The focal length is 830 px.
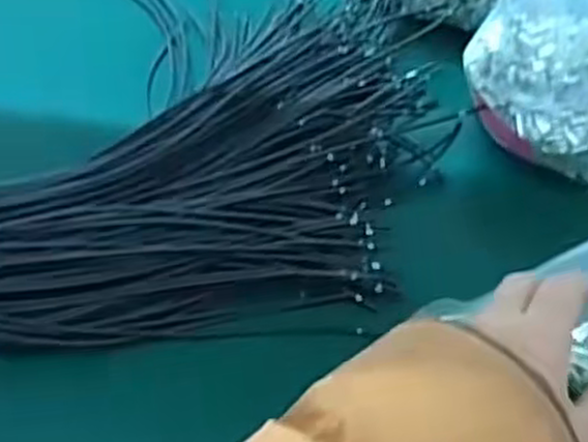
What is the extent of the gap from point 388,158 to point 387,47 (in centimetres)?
13.3

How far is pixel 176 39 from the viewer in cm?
83.2

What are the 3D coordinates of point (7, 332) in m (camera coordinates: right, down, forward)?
(-0.201, 0.079, 0.596)

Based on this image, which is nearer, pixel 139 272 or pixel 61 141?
pixel 139 272

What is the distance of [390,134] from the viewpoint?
2.348 ft

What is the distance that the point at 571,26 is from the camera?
2.120ft

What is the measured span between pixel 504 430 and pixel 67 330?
14.67 inches

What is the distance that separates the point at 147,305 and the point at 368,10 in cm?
37.9

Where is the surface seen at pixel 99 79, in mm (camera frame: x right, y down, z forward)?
(-218, -160, 952)

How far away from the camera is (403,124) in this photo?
0.719 metres

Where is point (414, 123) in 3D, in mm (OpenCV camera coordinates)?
(106, -85, 721)

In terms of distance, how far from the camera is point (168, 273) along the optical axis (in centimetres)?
59.5

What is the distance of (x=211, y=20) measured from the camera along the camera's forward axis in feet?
2.782

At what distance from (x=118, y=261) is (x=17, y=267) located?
0.236 ft

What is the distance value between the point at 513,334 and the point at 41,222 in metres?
0.384

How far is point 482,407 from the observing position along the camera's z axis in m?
0.306

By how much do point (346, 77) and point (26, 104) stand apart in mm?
387

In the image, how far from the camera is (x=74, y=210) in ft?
2.021

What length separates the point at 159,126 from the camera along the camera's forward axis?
69.4 cm
